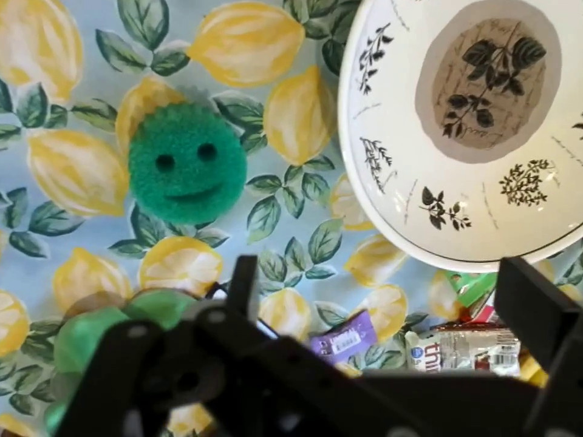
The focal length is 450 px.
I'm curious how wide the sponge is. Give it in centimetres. roughly 9.6 cm
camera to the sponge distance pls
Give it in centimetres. roughly 35.7 cm
